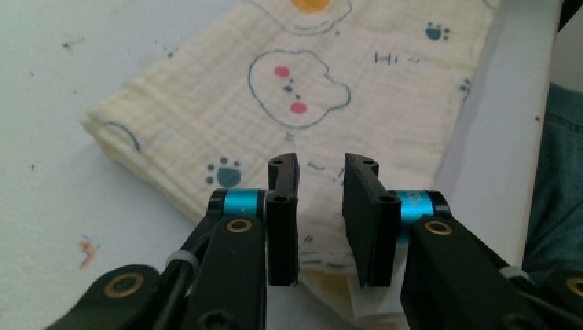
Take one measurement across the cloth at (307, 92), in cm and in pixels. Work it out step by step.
True span ≈ 14.0 cm
Opposite edges: (190, 40), (442, 153)
Apparent span = √((442 − 190)² + (153 − 40)²) = 276 px
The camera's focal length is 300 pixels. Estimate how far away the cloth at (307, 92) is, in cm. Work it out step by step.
Distance from the camera = focal length × true span ÷ apparent span = 300 × 14.0 ÷ 276 = 15.2 cm
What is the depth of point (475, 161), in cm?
14.6
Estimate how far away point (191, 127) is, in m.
0.134
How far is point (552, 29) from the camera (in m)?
0.208
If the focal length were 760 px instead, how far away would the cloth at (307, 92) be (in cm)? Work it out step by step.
Distance from the camera = focal length × true span ÷ apparent span = 760 × 14.0 ÷ 276 = 38.6 cm
